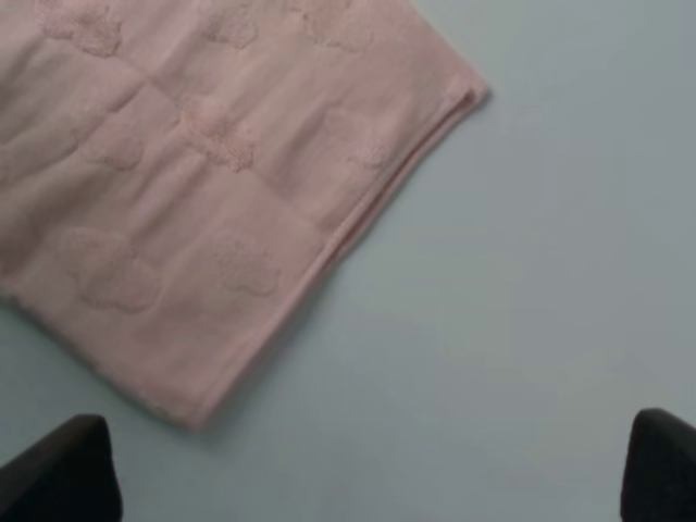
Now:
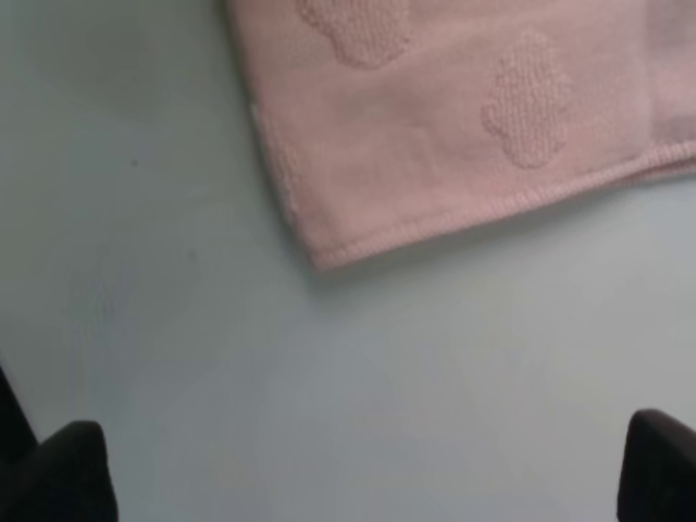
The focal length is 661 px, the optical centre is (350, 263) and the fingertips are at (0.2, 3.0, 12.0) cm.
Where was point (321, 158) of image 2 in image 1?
[153, 369]
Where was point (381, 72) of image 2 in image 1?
[156, 304]
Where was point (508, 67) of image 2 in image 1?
[220, 255]
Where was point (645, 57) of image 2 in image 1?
[286, 202]
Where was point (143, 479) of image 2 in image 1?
out of view
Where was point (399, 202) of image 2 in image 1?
[216, 359]
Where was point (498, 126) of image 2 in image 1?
[238, 285]
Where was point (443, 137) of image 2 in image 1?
[215, 310]
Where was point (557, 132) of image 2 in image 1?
[270, 266]
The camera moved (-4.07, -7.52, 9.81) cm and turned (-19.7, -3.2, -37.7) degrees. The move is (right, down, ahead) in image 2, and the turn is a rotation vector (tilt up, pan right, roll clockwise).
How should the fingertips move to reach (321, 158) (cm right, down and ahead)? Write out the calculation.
In image 1: (153, 369)
Lens distortion: small
With the camera's turn undone = (153, 369) rotated by (19.7, 3.2, 37.7) degrees = (234, 21)
Disparity in y = 21 − 158 = -137 px
Pixels from centre = 21 − 263 = -242 px
Depth = (focal length × move down − pixels from centre × move ahead) / disparity = (661 × (-7.52) − (-242) × 9.81) / (-137) = (-4970.72 − (-2374.02)) / (-137) = -2596.7 / (-137) = 19.0 cm
Right of the camera = (x − centre x) × depth / focal length = (321 − 350) × 19.0 / 661 = -0.8 cm
Down from the camera = (y − centre y) × depth / focal length = (158 − 263) × 19.0 / 661 = -3.0 cm
From the fingertips = (right, down, depth) − fingertips = (-0.8, -3.0, 19.0) − (0.2, 3.0, 12.0) = (-1.0, -6.0, 7.0) cm
Would the fingertips close on that exact spot? no
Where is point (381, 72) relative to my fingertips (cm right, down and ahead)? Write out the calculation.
In image 1: (156, 304)
Lens distortion: small
With the camera's turn undone = (156, 304) rotated by (19.7, 3.2, 37.7) degrees = (273, -36)
Disparity in x = 273 − 381 = -108 px
Pixels from centre = 273 − 350 = -77 px
Depth = (focal length × move right − pixels from centre × move ahead) / disparity = (661 × (-4.07) − (-77) × 9.81) / (-108) = (-2690.27 − (-755.37)) / (-108) = -1934.9 / (-108) = 17.9 cm
Right of the camera = (x − centre x) × depth / focal length = (381 − 350) × 17.9 / 661 = 0.8 cm
Down from the camera = (y − centre y) × depth / focal length = (72 − 263) × 17.9 / 661 = -5.2 cm
From the fingertips = (right, down, depth) − fingertips = (0.8, -5.2, 17.9) − (0.2, 3.0, 12.0) = (0.6, -8.2, 5.9) cm
Would the fingertips close on that exact spot? no
